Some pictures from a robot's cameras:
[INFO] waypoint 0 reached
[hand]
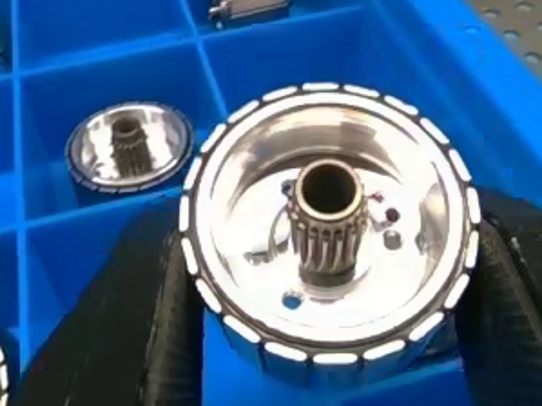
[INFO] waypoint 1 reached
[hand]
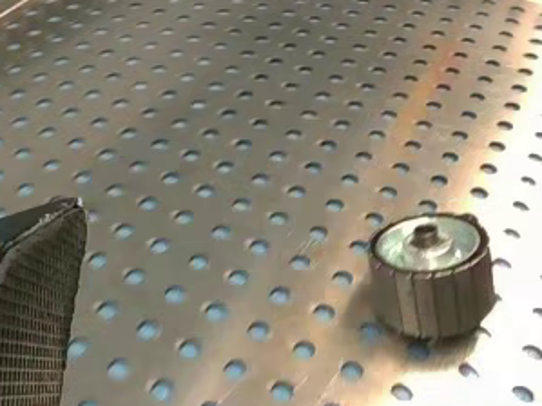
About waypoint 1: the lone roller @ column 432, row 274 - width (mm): 36
